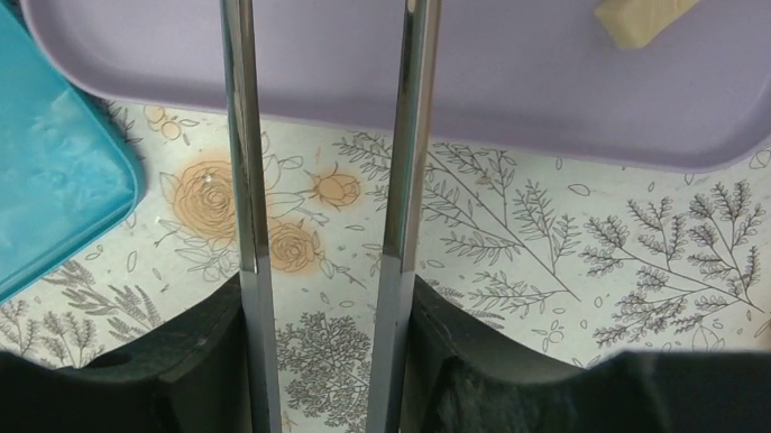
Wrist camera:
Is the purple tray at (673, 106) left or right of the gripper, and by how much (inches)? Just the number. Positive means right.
6
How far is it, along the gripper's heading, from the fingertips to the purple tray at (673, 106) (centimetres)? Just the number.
8
